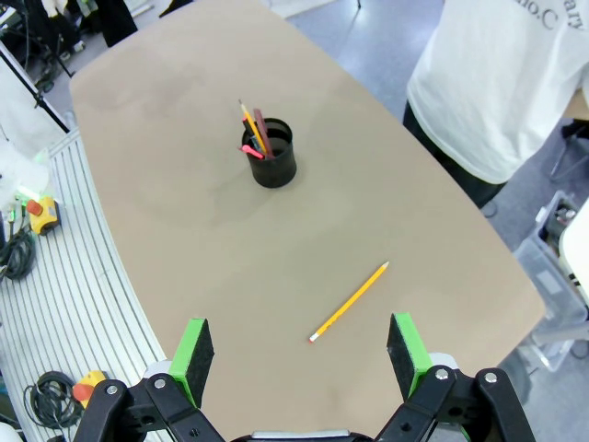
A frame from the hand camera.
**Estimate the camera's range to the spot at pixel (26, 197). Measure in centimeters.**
approximately 72.7 cm

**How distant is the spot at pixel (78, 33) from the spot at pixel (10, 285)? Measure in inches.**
approximately 107.5 in

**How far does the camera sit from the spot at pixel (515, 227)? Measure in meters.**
approximately 1.458 m

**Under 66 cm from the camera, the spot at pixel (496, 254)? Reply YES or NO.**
YES

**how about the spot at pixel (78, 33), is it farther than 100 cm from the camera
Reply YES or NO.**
YES

